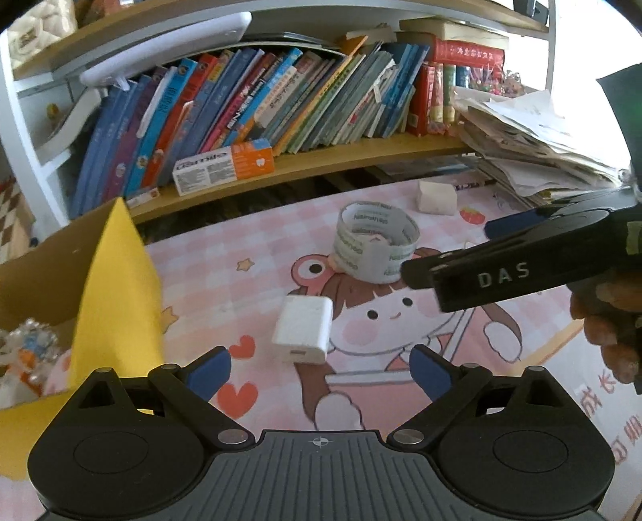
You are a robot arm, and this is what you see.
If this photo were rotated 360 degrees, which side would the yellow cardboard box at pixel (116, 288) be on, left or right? Left
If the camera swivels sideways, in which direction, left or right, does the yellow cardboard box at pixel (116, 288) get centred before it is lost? Left
